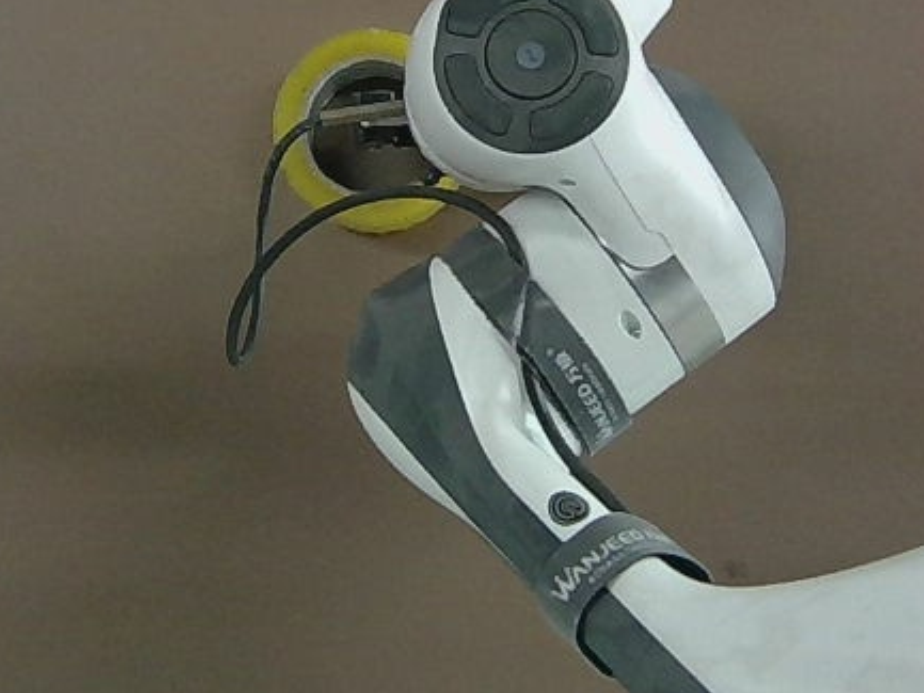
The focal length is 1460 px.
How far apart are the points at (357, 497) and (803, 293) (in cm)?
28.4
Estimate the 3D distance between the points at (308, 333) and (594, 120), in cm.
38.3
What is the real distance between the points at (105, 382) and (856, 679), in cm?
53.7
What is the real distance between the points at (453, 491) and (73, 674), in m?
0.405
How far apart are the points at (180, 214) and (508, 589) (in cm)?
28.8
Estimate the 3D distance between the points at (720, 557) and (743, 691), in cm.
41.0
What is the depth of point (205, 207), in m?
0.855
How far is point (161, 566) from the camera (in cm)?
83.7
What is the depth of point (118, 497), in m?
0.842
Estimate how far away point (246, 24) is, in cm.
87.2
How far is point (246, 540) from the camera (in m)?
0.840
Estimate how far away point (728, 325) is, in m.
0.556
